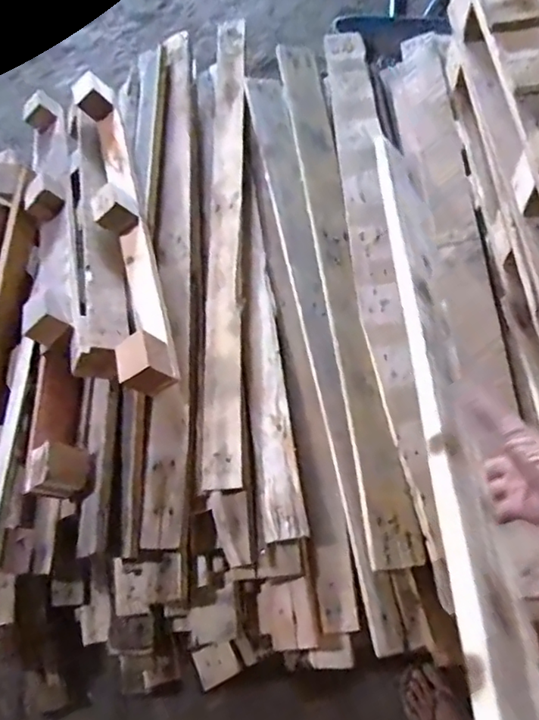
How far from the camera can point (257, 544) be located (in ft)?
2.932

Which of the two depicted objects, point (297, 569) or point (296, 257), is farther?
point (296, 257)

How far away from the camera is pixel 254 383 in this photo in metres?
0.990

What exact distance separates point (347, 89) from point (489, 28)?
440 mm

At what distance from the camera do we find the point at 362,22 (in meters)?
1.693

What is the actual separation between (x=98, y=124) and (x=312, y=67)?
542 millimetres

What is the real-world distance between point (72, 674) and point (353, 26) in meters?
1.913

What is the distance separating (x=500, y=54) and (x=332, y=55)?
23.51 inches

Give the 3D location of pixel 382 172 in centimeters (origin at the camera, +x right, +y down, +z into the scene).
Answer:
(21.3, -35.3, 103.1)

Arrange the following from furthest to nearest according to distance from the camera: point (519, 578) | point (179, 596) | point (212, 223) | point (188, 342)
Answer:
point (212, 223)
point (188, 342)
point (179, 596)
point (519, 578)

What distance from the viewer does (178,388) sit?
3.297 ft

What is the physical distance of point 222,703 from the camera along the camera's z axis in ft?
3.664

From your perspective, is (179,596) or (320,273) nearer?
(179,596)

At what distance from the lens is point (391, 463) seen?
3.019 ft

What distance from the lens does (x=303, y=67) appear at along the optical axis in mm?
1289

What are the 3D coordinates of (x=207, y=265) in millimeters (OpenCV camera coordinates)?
(-125, -189, 1096)

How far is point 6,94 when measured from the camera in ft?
5.838

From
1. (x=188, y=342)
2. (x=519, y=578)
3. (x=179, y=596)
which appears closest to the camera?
(x=519, y=578)

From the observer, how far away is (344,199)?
3.725 feet

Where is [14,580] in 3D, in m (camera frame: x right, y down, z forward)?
(-0.545, 0.469, 1.167)

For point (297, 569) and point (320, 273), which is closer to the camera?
point (297, 569)

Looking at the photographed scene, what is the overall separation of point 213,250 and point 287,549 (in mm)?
586

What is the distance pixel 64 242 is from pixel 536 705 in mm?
1138
